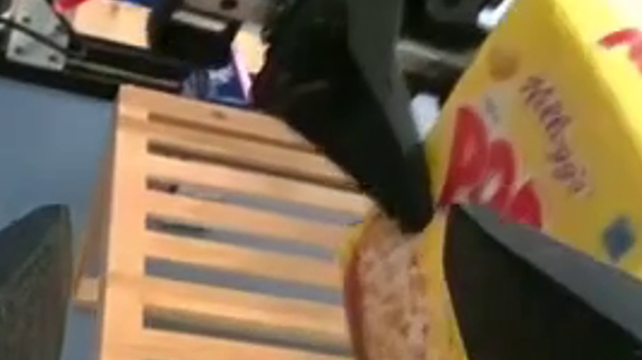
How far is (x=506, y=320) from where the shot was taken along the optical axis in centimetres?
9.6

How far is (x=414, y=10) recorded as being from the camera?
272mm

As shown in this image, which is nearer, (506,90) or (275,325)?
(506,90)

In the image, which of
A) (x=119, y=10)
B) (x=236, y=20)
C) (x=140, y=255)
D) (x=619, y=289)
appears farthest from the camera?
(x=119, y=10)

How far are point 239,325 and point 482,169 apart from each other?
6.76 inches

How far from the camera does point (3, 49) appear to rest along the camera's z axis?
0.637 m

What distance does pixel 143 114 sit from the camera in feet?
1.338

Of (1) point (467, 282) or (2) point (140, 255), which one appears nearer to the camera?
(1) point (467, 282)

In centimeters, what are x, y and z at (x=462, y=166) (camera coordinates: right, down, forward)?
(3.4, -0.4, 20.4)

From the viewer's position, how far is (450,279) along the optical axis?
4.39 inches

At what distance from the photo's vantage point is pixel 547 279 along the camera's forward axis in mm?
86

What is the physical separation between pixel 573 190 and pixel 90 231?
14.28 inches

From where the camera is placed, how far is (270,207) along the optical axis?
0.401 metres

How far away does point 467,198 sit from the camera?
0.657 ft

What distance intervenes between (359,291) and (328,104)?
2.34 inches

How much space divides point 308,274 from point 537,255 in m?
0.277

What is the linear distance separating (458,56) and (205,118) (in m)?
0.180

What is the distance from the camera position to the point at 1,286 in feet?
0.252

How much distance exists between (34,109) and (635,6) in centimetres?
54.6

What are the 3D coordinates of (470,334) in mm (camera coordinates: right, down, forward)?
(18, 19, 106)

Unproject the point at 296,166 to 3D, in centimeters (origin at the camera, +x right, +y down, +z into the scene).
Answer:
(-1.4, -0.8, 42.6)

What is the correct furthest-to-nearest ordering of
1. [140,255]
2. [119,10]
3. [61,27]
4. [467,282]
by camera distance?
[119,10], [61,27], [140,255], [467,282]

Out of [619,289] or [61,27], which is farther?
[61,27]
